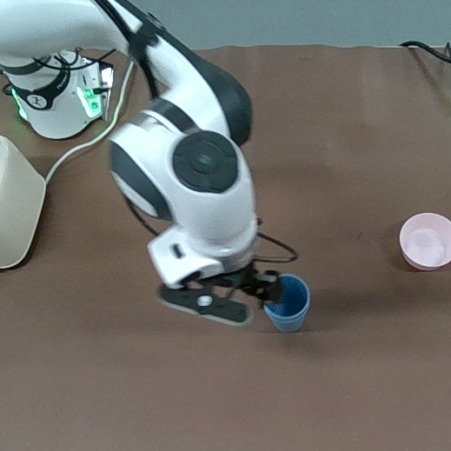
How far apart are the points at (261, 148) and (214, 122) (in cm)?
65.4
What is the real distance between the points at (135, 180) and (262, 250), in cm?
59.5
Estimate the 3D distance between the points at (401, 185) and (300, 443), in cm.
58.9
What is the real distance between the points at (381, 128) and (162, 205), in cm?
81.7
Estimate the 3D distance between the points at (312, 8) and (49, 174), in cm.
170.9
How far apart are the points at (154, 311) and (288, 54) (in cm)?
69.5
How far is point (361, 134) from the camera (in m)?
1.287
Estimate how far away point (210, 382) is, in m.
1.096
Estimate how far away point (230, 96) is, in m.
0.634
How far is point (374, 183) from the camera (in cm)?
123.8
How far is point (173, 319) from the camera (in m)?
1.145
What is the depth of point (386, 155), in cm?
127.3
